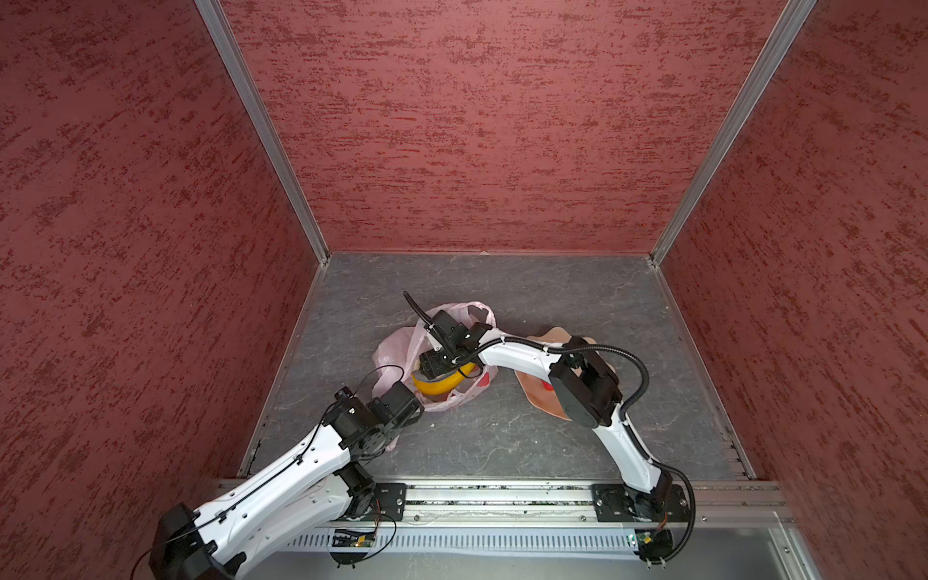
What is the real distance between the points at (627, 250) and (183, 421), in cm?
132.5
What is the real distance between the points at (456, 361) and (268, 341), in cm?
58.5
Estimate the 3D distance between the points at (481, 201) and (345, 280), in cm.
52.0
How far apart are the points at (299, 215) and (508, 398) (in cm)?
84.9
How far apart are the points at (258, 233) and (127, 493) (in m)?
0.587
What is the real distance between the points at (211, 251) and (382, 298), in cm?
47.1
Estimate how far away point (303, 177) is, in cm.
104.3
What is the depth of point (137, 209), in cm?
58.2
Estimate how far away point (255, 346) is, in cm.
90.2
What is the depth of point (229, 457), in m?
0.813
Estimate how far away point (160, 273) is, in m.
0.624
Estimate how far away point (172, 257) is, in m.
0.648
